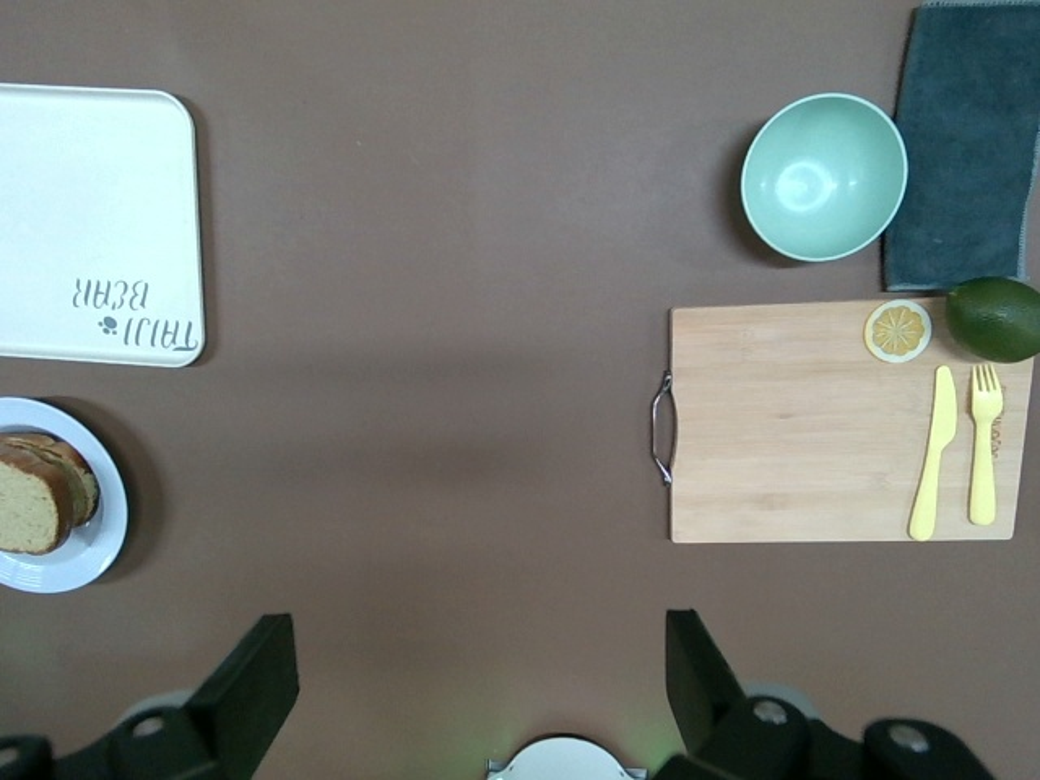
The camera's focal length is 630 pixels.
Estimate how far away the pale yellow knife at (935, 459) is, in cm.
61.5
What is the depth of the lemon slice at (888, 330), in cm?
56.3
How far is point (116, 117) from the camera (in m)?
0.60
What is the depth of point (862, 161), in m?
0.54
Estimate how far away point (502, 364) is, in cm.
62.3
